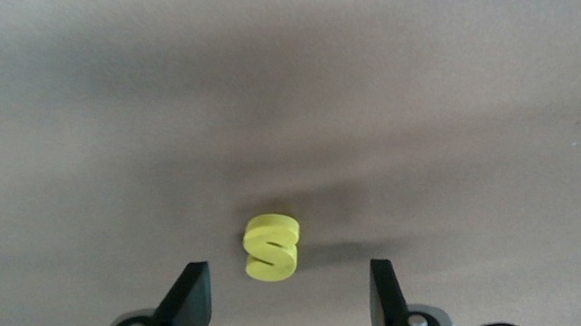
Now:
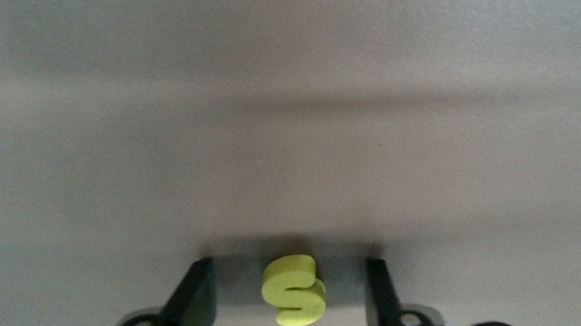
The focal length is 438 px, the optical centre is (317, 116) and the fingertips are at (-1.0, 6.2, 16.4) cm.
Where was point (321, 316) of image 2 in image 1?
[292, 273]
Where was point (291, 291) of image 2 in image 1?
[273, 247]
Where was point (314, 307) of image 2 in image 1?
[286, 266]
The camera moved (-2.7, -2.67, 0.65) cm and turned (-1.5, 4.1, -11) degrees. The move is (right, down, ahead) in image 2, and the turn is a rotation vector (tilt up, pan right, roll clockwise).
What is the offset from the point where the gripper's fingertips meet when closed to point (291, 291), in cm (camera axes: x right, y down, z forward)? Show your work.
Match in image 1: (273, 247)
Lens distortion: small
Corrected for the turn = (273, 247) rotated by (1.5, -4.1, 11) degrees = (218, 222)
Shift in x = 218 − 291 = -73 px
Pixels from centre = 218 − 317 = -99 px
Depth = (focal length × move right − pixels from centre × move ahead) / shift = (438 × (-2.7) − (-99) × 0.65) / (-73) = (-1182.6 − (-64.35)) / (-73) = -1118.25 / (-73) = 15.3 cm
Right of the camera = (x − centre x) × depth / focal length = (291 − 317) × 15.3 / 438 = -0.9 cm
Down from the camera = (y − centre y) × depth / focal length = (291 − 116) × 15.3 / 438 = 6.1 cm
Offset = (right, down, depth) − fingertips = (-0.9, 6.1, 15.3) − (-1.0, 6.2, 16.4) = (0.1, -0.1, -1.1) cm
Would the fingertips close on that exact spot? yes
